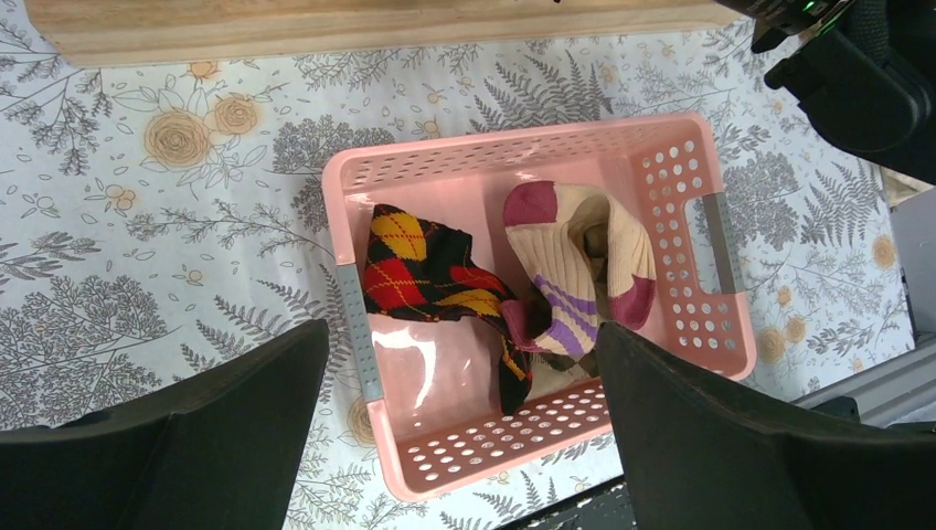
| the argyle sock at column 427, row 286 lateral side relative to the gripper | Left |
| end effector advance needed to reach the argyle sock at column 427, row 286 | 12.1 cm |
